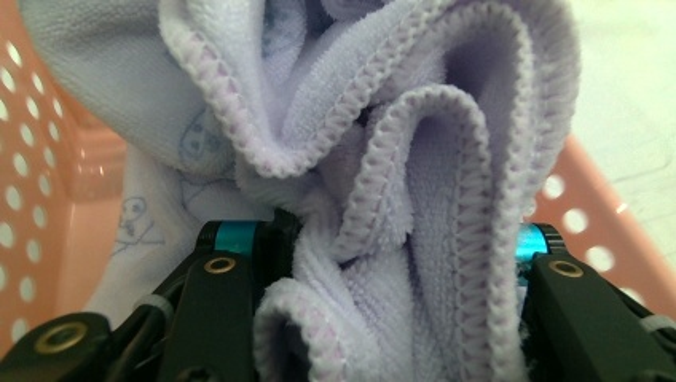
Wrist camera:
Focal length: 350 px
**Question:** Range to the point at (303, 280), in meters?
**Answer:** 0.066 meters.

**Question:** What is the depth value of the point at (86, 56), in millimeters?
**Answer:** 74 millimeters.

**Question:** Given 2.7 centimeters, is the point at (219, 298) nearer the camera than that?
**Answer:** No.

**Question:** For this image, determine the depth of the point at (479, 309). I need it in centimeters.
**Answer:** 6.3 centimeters.

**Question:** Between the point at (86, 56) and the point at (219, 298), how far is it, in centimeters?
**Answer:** 6.0 centimeters.

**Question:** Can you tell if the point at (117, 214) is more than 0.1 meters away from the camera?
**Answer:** Yes.

